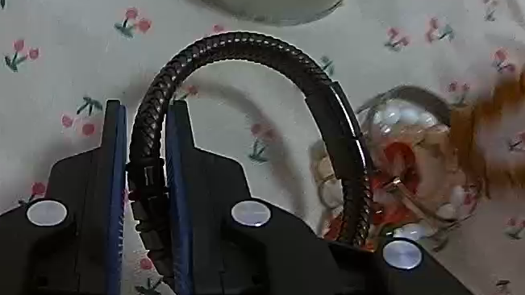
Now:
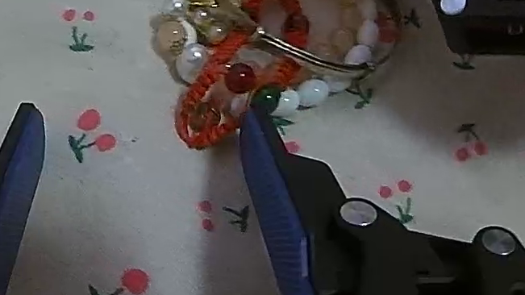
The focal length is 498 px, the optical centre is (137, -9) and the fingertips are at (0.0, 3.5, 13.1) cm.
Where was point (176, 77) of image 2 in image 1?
[321, 199]
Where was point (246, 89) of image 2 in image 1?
[376, 223]
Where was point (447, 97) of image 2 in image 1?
[496, 257]
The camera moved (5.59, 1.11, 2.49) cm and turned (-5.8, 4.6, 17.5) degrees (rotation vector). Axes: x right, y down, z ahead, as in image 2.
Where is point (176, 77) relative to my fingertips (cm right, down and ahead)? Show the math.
In image 1: (321, 199)
Lens distortion: too large to triangulate
Depth by eye ≈ 13.6 cm
Right of the camera = (x − centre x) × depth / focal length = (176 − 137) × 13.6 / 498 = 1.1 cm
Down from the camera = (y − centre y) × depth / focal length = (77 − (-9)) × 13.6 / 498 = 2.3 cm
Offset = (right, down, depth) − fingertips = (1.1, 2.3, 13.6) − (0.0, 3.5, 13.1) = (1.1, -1.2, 0.5) cm
Is that point where the fingertips would close? maybe
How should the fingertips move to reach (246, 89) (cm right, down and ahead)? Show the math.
In image 1: (376, 223)
Lens distortion: too large to triangulate
Depth by eye ≈ 12.8 cm
Right of the camera = (x − centre x) × depth / focal length = (246 − 137) × 12.8 / 498 = 2.8 cm
Down from the camera = (y − centre y) × depth / focal length = (89 − (-9)) × 12.8 / 498 = 2.5 cm
Offset = (right, down, depth) − fingertips = (2.8, 2.5, 12.8) − (0.0, 3.5, 13.1) = (2.8, -1.0, -0.3) cm
Is that point where the fingertips would close? maybe
